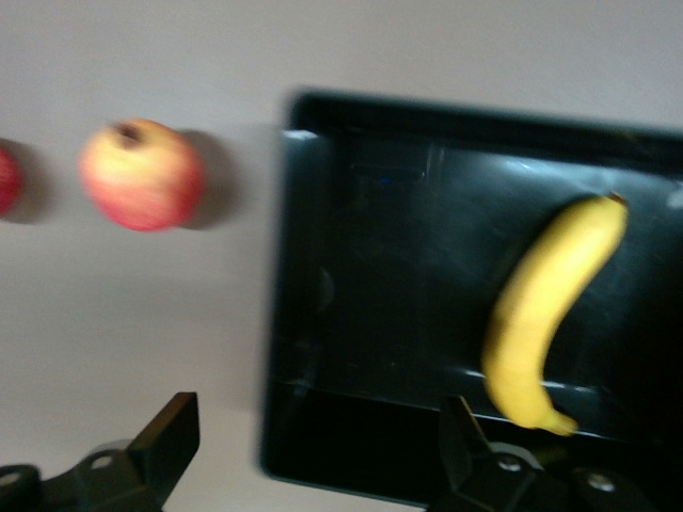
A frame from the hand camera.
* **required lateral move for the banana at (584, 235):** right
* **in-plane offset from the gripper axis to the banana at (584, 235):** right: 16.7 centimeters; up: 6.9 centimeters
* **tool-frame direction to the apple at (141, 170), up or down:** up
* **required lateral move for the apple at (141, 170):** left
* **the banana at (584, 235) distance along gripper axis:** 11.1 centimeters
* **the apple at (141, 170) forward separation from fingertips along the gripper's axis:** 10.8 centimeters
